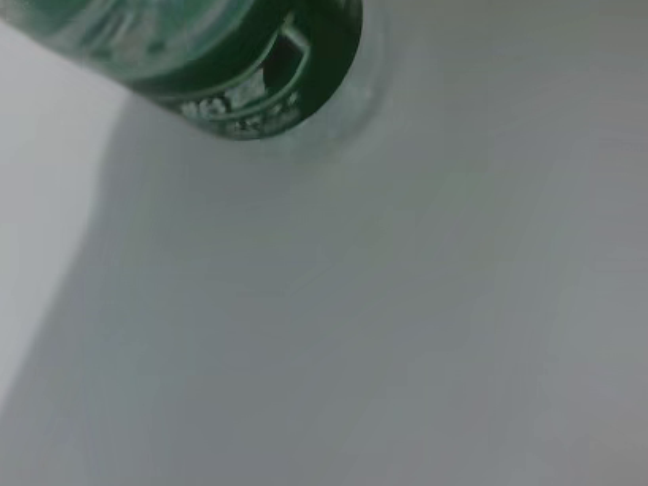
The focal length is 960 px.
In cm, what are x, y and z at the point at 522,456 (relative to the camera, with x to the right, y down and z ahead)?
(4.9, 5.3, 23.8)

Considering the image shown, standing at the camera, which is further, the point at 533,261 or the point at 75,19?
the point at 533,261

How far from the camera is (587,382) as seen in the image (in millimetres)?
235

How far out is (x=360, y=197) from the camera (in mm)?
263

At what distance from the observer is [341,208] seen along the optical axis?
26.5 centimetres

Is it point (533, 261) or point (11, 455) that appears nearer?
point (533, 261)

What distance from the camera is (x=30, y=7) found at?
0.170 meters

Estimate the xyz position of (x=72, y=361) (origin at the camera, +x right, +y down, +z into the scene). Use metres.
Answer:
(-0.076, 0.036, 0.288)

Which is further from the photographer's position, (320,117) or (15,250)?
(15,250)

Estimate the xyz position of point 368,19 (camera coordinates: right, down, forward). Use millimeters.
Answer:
(11, -58, 250)

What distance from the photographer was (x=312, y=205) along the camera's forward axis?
0.879ft

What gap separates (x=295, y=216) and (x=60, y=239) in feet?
0.257

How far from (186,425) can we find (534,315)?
0.102 metres

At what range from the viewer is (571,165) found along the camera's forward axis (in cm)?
24.5

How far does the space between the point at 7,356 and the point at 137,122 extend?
8.3 centimetres

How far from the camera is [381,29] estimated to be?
26.5 cm

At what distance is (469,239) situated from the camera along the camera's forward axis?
9.87 inches

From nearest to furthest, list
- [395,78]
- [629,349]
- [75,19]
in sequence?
1. [75,19]
2. [629,349]
3. [395,78]

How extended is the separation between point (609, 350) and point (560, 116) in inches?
2.39

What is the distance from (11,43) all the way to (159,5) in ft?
0.510

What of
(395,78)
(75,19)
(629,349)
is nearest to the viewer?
(75,19)

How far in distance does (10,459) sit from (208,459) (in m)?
0.067

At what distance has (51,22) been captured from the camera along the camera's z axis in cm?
17.4
